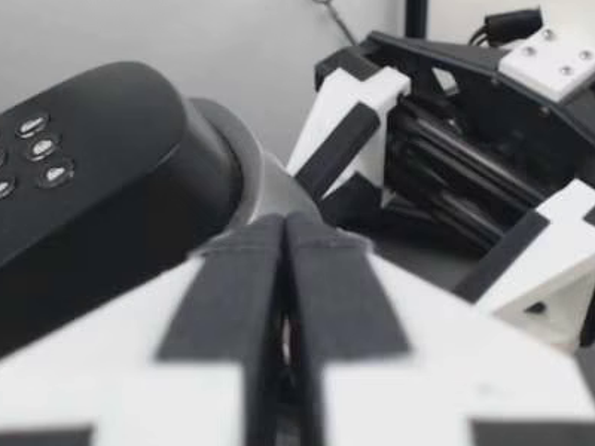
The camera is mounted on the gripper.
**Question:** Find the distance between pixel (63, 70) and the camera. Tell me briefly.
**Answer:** The camera is separated from pixel (63, 70) by 53 centimeters.

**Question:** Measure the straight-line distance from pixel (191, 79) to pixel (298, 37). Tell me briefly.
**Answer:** Straight-line distance, pixel (191, 79) to pixel (298, 37): 12 centimeters.

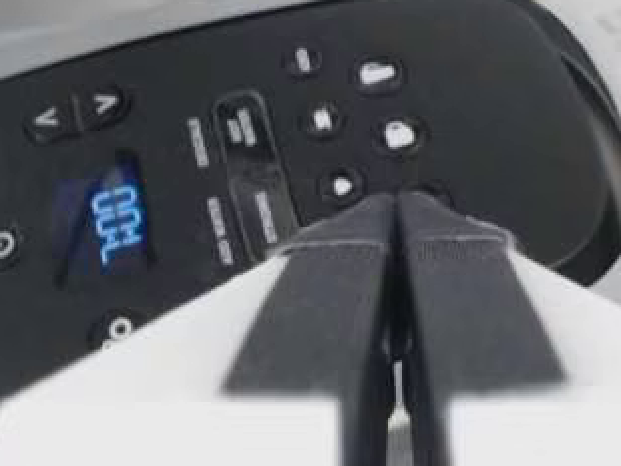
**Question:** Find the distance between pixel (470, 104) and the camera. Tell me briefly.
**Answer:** The camera is separated from pixel (470, 104) by 25 centimeters.

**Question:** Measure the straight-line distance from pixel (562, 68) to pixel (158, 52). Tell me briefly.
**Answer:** Straight-line distance, pixel (562, 68) to pixel (158, 52): 8 centimeters.

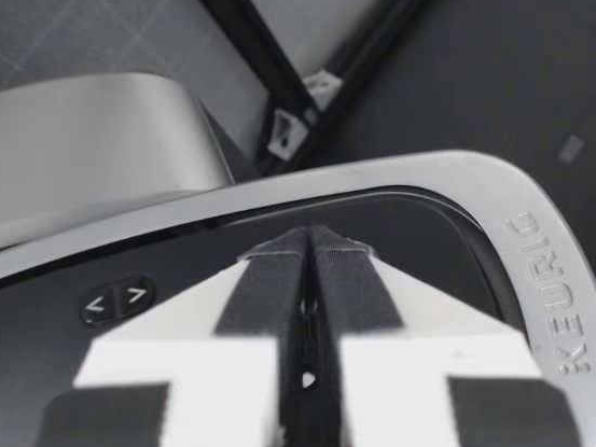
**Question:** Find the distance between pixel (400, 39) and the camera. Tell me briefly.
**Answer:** The camera is separated from pixel (400, 39) by 52 centimeters.

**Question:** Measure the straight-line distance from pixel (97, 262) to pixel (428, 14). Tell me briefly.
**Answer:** Straight-line distance, pixel (97, 262) to pixel (428, 14): 40 centimeters.

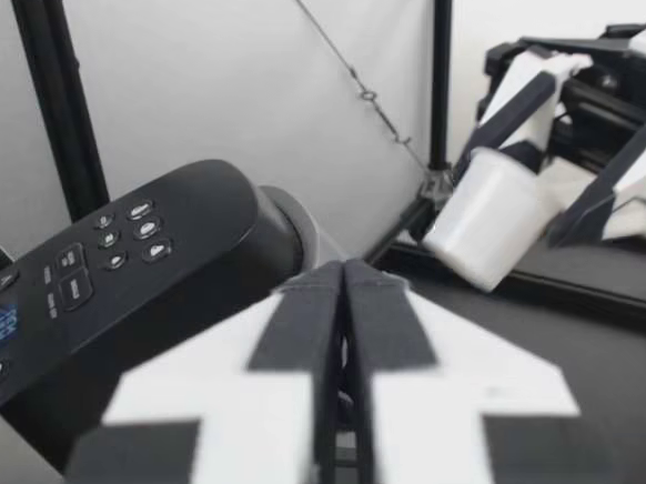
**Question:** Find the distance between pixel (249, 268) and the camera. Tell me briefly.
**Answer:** The camera is separated from pixel (249, 268) by 22 centimeters.

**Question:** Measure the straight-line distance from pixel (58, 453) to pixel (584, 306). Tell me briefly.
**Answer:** Straight-line distance, pixel (58, 453) to pixel (584, 306): 60 centimeters.

